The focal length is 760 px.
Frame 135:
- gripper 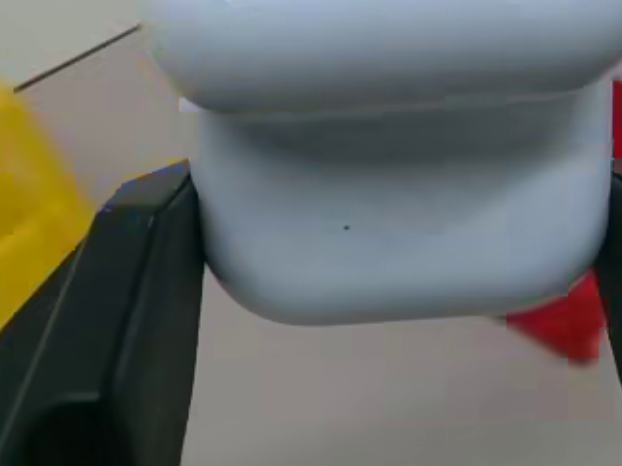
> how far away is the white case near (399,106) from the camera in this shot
about 3.0 inches
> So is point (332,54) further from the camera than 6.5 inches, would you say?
no
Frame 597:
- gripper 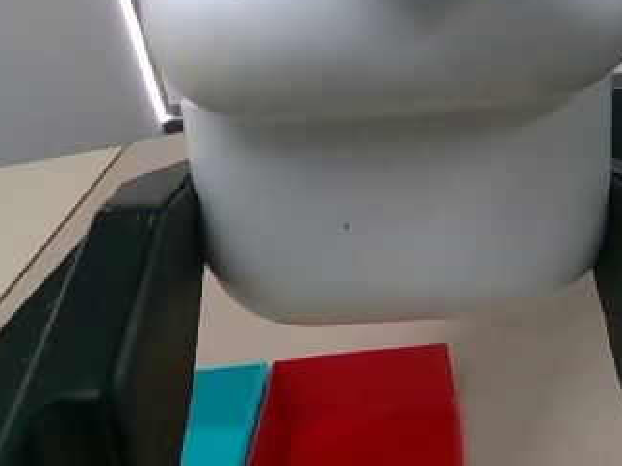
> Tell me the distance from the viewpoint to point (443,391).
about 13.2 inches
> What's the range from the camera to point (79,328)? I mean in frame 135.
about 2.6 inches
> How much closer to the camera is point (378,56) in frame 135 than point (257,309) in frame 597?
1.0 inches
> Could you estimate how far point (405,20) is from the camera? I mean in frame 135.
about 2.7 inches
